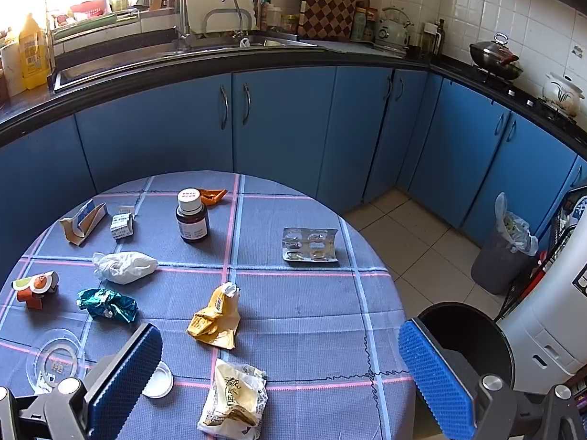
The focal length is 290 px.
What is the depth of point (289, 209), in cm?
46.8
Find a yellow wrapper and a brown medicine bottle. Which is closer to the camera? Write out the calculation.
Yellow wrapper: at (215, 316), depth ≈ 30.3 cm
Brown medicine bottle: at (193, 221), depth ≈ 37.4 cm
Comparison: 30.3 < 37.4
Closer: yellow wrapper
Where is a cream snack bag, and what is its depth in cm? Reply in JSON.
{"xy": [235, 401], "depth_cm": 22.4}
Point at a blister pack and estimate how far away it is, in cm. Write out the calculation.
Position in the image: (311, 245)
Edge pixels: (281, 244), (334, 245)
Span in the image = √((334 − 281)² + (245 − 244)²) = 53 px
Real span ≈ 7.5 cm
Depth = focal length × real span ÷ span in the image = 290 × 7.5 ÷ 53 = 41.0 cm
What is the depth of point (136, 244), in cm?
39.2
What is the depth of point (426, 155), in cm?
137.6
